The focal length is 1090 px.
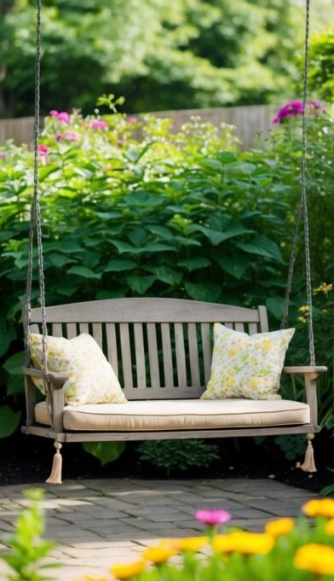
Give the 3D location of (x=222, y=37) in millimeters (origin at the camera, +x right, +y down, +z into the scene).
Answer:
(1218, -5524, 23567)

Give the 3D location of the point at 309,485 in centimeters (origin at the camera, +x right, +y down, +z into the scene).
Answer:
(71, 97, 549)

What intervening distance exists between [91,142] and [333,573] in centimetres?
585

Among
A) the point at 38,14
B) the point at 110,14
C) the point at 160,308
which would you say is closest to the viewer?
the point at 38,14

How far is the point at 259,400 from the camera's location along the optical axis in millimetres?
5343

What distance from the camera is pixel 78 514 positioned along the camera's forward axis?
15.6ft

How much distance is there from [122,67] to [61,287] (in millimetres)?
15077

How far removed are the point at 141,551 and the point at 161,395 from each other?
1645 mm

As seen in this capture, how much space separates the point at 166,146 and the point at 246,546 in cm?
551

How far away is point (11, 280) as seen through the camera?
6219 millimetres

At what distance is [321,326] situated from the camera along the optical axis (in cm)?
595

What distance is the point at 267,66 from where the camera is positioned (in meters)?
24.8

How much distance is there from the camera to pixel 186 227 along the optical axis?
6.18m

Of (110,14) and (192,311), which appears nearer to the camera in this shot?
(192,311)

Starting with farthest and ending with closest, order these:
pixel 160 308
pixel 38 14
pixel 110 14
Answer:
pixel 110 14 > pixel 160 308 > pixel 38 14

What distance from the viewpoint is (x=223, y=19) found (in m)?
23.4

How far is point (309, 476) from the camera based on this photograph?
18.7 feet

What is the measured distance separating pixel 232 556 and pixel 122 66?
18.9 metres

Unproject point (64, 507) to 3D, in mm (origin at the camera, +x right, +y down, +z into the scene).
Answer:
(-459, 968, 4945)

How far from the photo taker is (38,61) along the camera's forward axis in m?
4.61

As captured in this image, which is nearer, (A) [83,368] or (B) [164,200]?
(A) [83,368]

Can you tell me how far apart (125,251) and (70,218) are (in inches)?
24.2

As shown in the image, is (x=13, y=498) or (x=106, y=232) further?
(x=106, y=232)
